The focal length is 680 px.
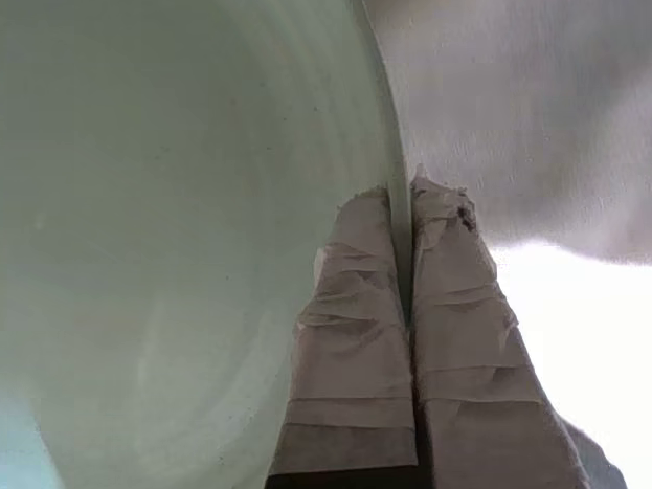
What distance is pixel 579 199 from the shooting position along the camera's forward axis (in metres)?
0.152

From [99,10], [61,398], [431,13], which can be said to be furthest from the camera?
[61,398]

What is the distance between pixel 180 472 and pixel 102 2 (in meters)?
0.119

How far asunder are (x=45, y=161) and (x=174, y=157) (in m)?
0.039

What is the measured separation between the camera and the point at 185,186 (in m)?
0.171

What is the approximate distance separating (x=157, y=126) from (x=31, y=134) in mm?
38

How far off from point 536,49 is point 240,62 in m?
0.064

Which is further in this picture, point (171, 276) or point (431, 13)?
point (171, 276)

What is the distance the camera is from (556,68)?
0.133 m

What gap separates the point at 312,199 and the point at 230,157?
0.025 m

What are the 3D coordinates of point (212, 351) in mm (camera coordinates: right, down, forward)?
(-29, 27, 175)

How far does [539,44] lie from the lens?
0.131 metres

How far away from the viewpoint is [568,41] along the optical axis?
0.129 m

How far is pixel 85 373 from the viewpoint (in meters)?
0.189

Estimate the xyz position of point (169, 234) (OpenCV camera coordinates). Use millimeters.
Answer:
(-40, -3, 175)

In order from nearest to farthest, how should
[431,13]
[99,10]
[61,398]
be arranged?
1. [431,13]
2. [99,10]
3. [61,398]

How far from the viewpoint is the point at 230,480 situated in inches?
6.74

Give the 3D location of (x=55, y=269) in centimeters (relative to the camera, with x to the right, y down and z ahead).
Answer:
(-7.4, 0.7, 18.9)

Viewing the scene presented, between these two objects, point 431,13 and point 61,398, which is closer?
point 431,13

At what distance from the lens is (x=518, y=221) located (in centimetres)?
15.9

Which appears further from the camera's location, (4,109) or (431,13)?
(4,109)

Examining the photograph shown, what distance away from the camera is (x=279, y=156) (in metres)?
0.156
